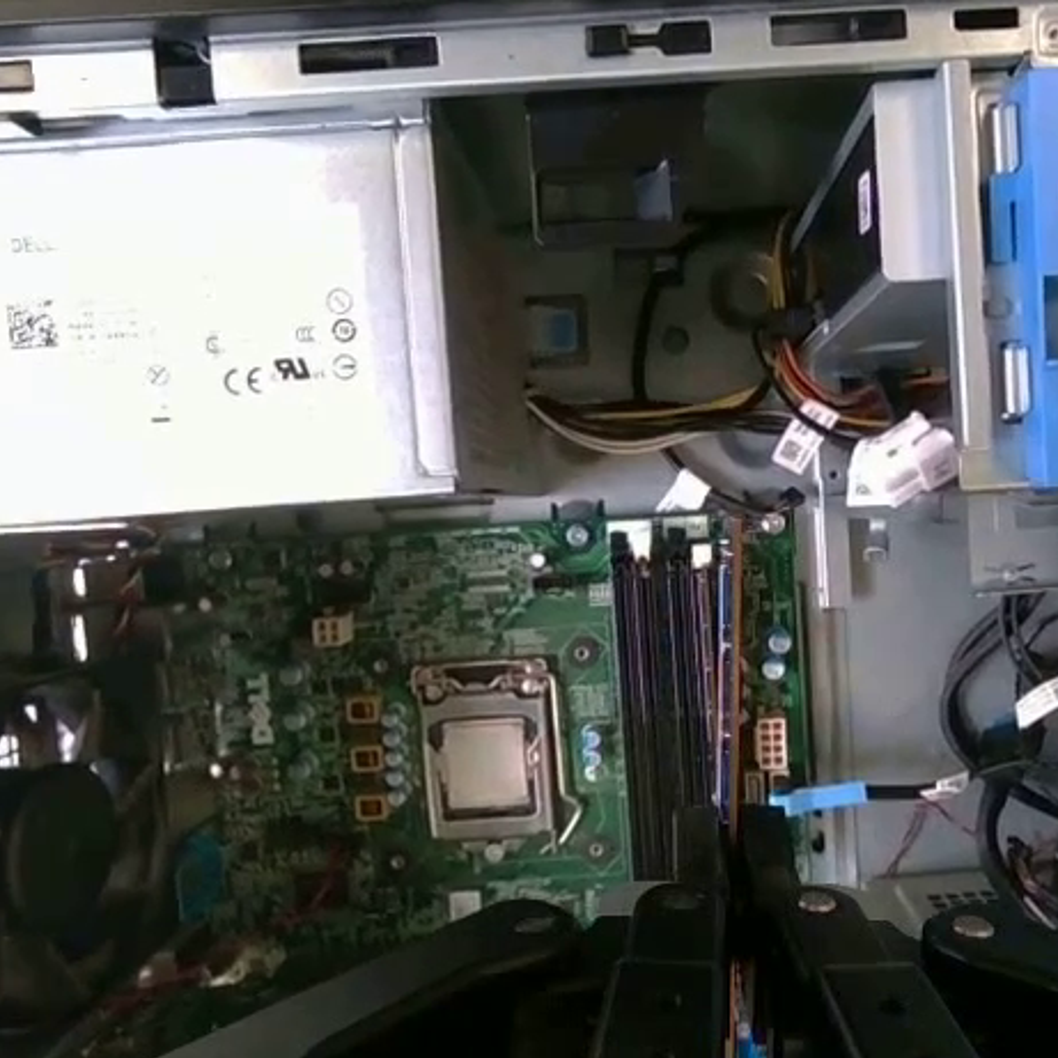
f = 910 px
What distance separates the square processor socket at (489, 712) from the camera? 33.4 centimetres
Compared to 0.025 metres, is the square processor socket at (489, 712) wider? Yes
